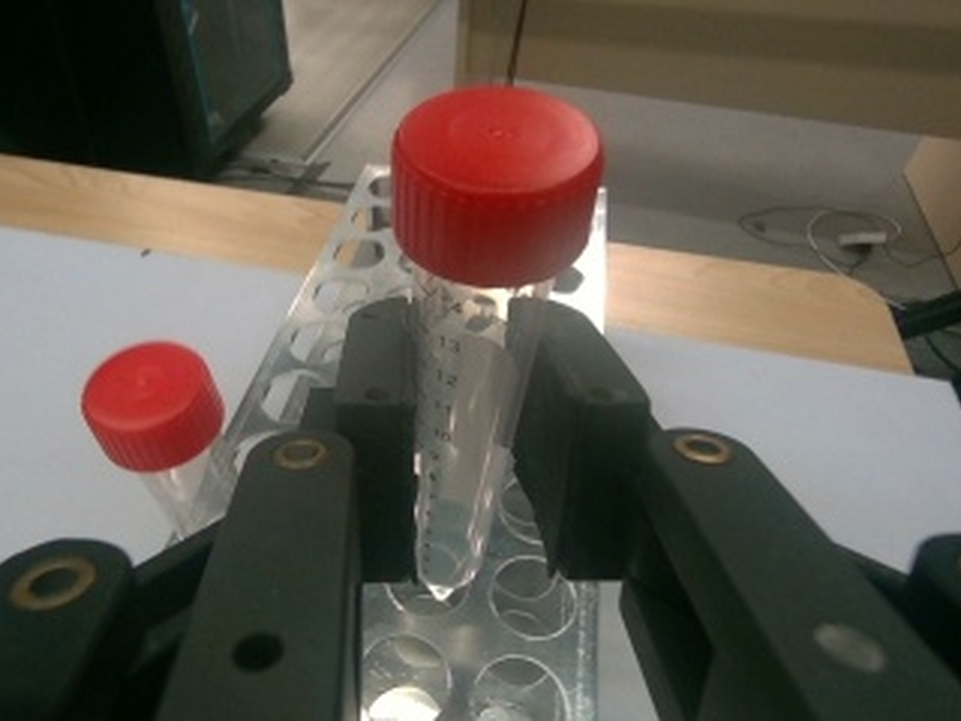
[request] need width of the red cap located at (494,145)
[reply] Maybe 1.7 centimetres.
